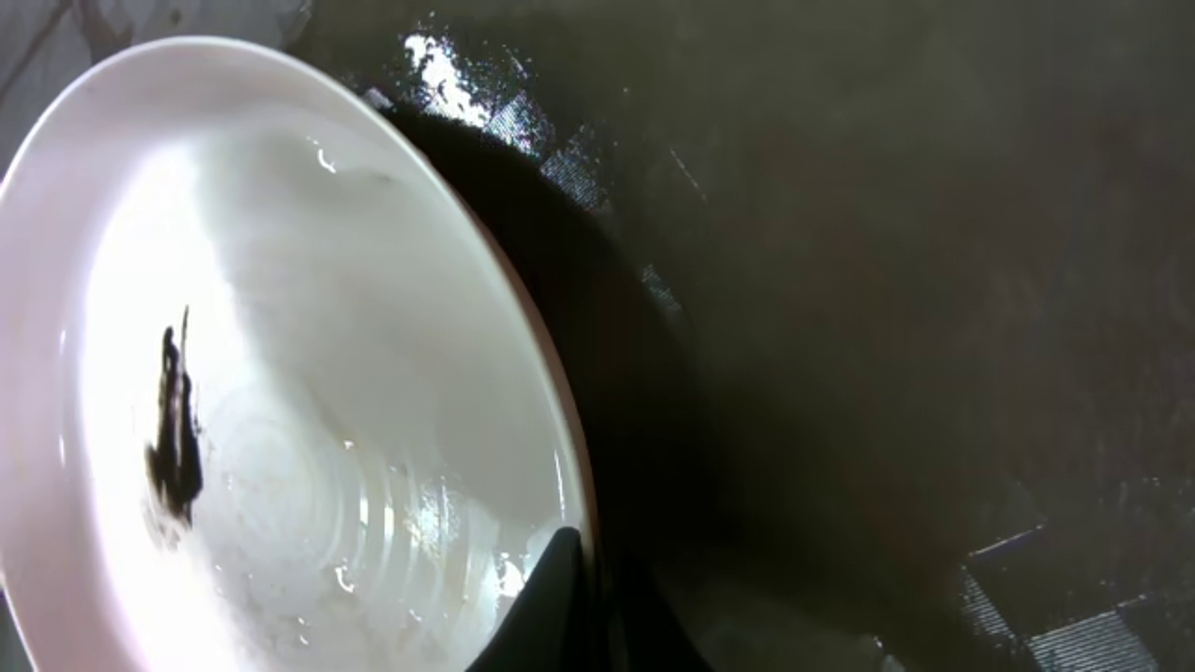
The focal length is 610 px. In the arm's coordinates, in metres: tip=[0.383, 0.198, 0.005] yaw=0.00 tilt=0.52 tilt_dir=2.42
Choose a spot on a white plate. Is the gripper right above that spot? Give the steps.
White plate: at (217, 193)
Where the gripper would land: (622, 523)
Offset right in the picture: about -0.100 m
Offset up in the picture: about 0.062 m
Picture right, in the arm's axes = (cos(yaw), sin(yaw)) = (cos(0.00), sin(0.00)) = (1.000, 0.000)
Picture up, in the arm's axes = (-sin(yaw), cos(yaw)) = (0.000, 1.000)
Move = offset right * picture right + offset up * picture up = -0.100 * (1.000, 0.000) + 0.062 * (0.000, 1.000) = (-0.100, 0.062) m
Goal = tip + move = (0.383, 0.198) + (-0.100, 0.062) = (0.283, 0.260) m
Distance to move = sqrt((-0.100)^2 + 0.062^2) = 0.118 m
Lined up (within 0.02 m)? 0.118 >= 0.02, so no
